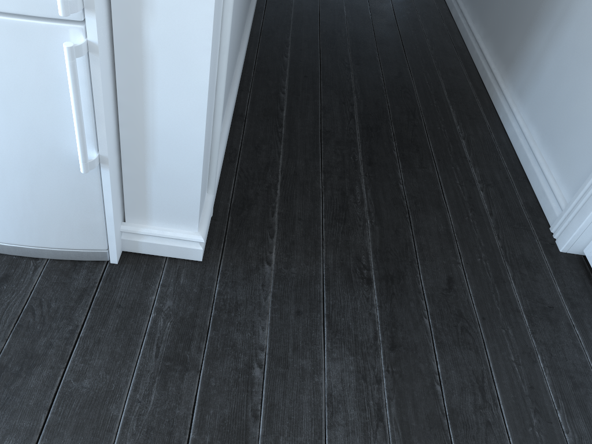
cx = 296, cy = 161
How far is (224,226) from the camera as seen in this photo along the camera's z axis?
1783 mm

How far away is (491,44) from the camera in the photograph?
9.61ft

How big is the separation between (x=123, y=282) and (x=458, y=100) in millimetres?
1944

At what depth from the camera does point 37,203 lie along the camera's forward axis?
4.57 ft

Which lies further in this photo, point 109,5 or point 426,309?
point 426,309

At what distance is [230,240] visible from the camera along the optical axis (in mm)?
1743

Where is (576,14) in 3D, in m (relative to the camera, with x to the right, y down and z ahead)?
(1.19, -0.62, 2.16)

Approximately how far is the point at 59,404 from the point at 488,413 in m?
1.15

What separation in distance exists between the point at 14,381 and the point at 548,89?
2.27 metres

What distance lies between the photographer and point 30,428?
1.21 m

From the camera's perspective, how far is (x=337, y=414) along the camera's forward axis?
4.47 feet

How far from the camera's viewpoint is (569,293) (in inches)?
72.0

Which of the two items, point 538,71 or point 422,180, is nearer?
point 422,180

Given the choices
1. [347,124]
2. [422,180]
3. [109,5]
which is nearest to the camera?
[109,5]

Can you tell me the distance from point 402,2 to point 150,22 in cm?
281

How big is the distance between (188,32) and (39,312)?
908mm

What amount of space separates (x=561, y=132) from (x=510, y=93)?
1.75ft

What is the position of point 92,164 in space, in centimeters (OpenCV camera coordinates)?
(-51, 1, 128)

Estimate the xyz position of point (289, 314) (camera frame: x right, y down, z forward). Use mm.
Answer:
(-19, 473, 1569)

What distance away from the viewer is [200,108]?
1.28 metres

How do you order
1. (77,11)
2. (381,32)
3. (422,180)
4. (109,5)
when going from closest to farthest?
(77,11), (109,5), (422,180), (381,32)

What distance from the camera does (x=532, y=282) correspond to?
1.84m

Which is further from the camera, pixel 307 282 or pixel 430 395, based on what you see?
pixel 307 282
